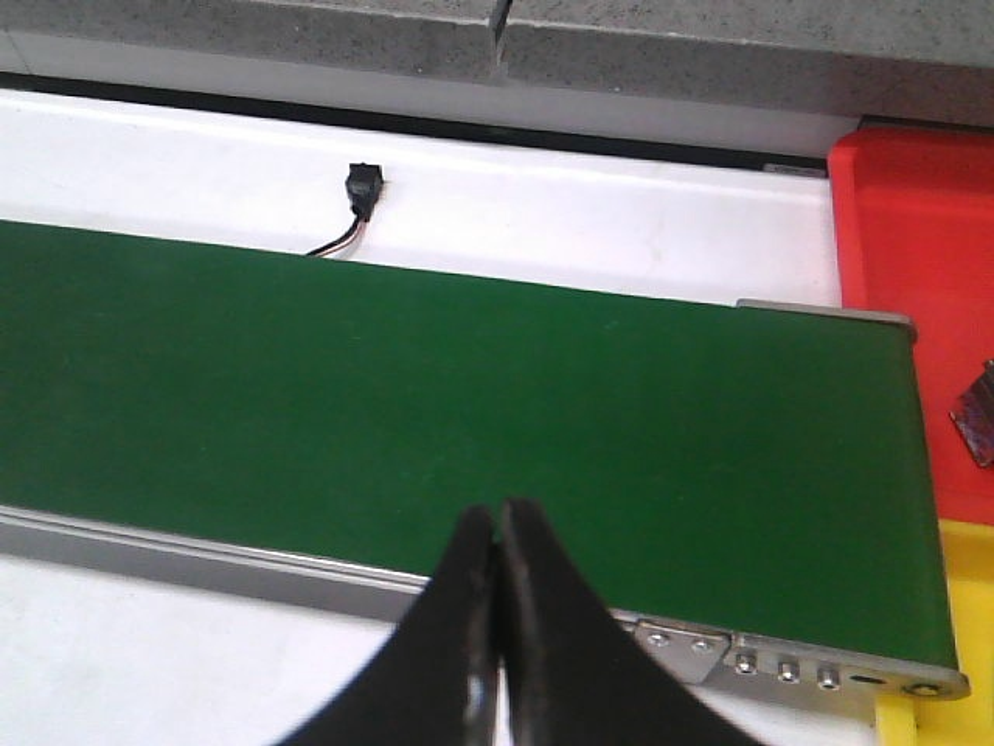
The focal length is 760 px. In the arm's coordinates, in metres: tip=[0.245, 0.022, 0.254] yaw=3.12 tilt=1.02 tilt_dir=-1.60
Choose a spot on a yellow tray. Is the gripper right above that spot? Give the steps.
Yellow tray: at (906, 721)
Spot straight below the gripper: below the image
Gap right in the image ≈ 0.149 m
Gap up in the image ≈ 0.021 m
Image right, in the arm's axes = (cos(yaw), sin(yaw)) = (cos(3.12), sin(3.12)) = (-1.000, 0.022)
Image up, in the arm's axes = (-sin(yaw), cos(yaw)) = (-0.022, -1.000)
Move = gap right * image right + gap up * image up = 0.149 * (-1.000, 0.022) + 0.021 * (-0.022, -1.000) = (-0.149, -0.018) m
Goal = tip + move = (0.245, 0.022) + (-0.149, -0.018) = (0.096, 0.004) m
Length of the move = sqrt((-0.149)^2 + (-0.018)^2) = 0.150 m
Lined up (within 0.02 m)? 0.150 >= 0.02, so no
